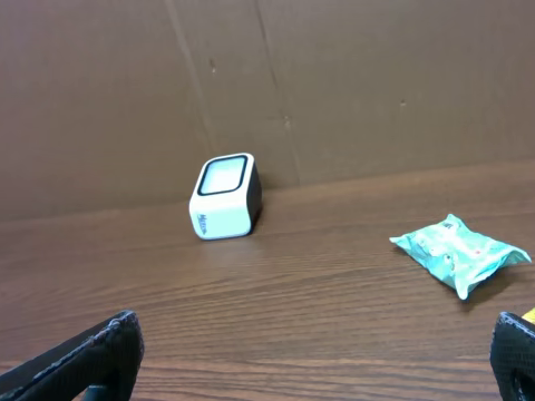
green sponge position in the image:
Not in the image.
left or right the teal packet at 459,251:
Right.
